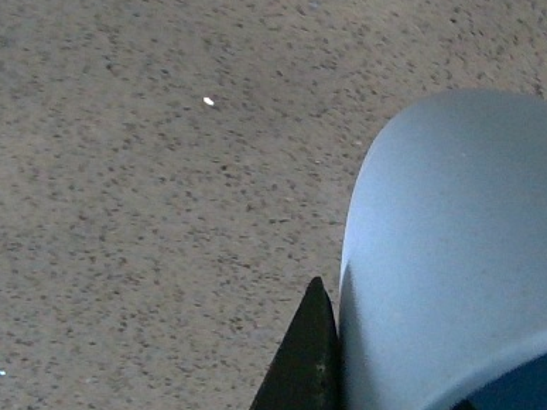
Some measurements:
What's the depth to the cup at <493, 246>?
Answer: 2.9 inches
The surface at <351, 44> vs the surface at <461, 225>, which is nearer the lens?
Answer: the surface at <461, 225>
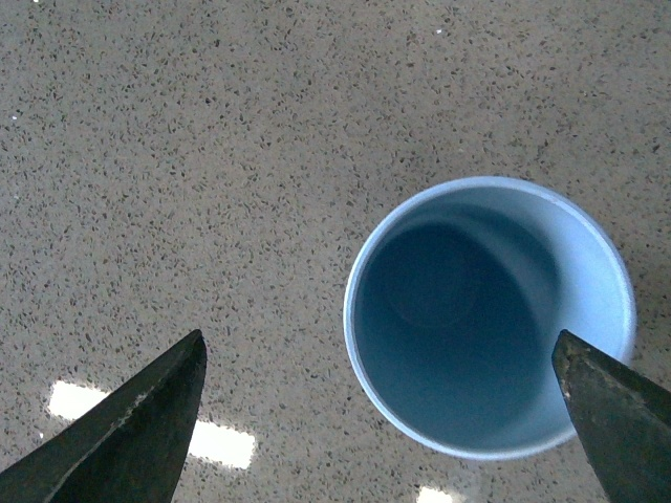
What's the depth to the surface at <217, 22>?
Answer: 8.8 inches
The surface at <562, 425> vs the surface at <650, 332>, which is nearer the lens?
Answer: the surface at <562, 425>
